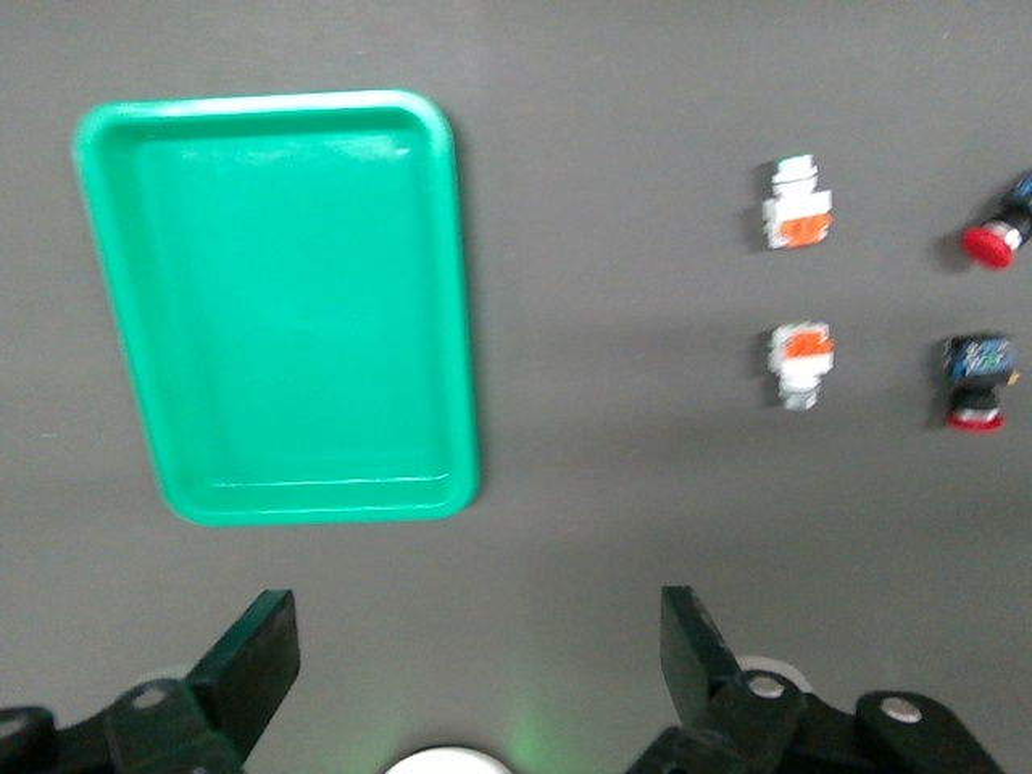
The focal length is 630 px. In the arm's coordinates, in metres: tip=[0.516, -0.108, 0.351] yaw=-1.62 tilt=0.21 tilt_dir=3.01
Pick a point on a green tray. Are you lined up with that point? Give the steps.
Green tray: at (278, 233)
Going straight down, the gripper lands at: (515, 341)
Offset right in the image ≈ -0.181 m
Offset up in the image ≈ 0.088 m
Image right, in the arm's axes = (cos(yaw), sin(yaw)) = (cos(-1.62), sin(-1.62)) = (-0.049, -0.999)
Image up, in the arm's axes = (-sin(yaw), cos(yaw)) = (0.999, -0.049)
Move = offset right × image right + offset up × image up = -0.181 × (-0.049, -0.999) + 0.088 × (0.999, -0.049) = (0.097, 0.177) m
New position = tip + move = (0.516, -0.108) + (0.097, 0.177) = (0.613, 0.069) m
Distance to move = √(0.097² + 0.177²) = 0.202 m
Lined up (within 0.02 m)? 0.202 ≥ 0.02, so no
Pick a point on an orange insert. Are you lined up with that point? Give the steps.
Orange insert: at (800, 233)
Going straight down, the gripper lands at: (515, 341)
Offset right in the image ≈ 0.208 m
Offset up in the image ≈ 0.083 m
Image right, in the arm's axes = (cos(yaw), sin(yaw)) = (cos(-1.62), sin(-1.62)) = (-0.049, -0.999)
Image up, in the arm's axes = (-sin(yaw), cos(yaw)) = (0.999, -0.049)
Move = offset right × image right + offset up × image up = 0.208 × (-0.049, -0.999) + 0.083 × (0.999, -0.049) = (0.073, -0.212) m
New position = tip + move = (0.516, -0.108) + (0.073, -0.212) = (0.589, -0.320) m
Distance to move = √(0.073² + (-0.212)²) = 0.224 m
Lined up (within 0.02 m)? 0.224 ≥ 0.02, so no
